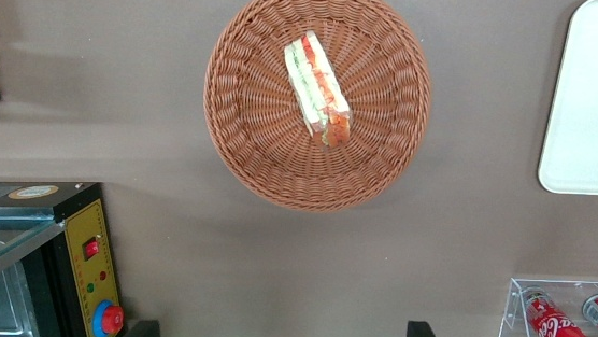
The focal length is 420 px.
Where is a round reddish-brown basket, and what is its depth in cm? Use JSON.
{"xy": [251, 145], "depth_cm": 59.6}
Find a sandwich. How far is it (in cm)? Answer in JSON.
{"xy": [317, 88], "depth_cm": 48.5}
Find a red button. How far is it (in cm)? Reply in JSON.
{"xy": [102, 275], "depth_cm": 64.0}
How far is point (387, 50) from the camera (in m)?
0.546
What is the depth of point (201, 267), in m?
0.683
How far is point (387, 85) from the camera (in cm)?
56.9
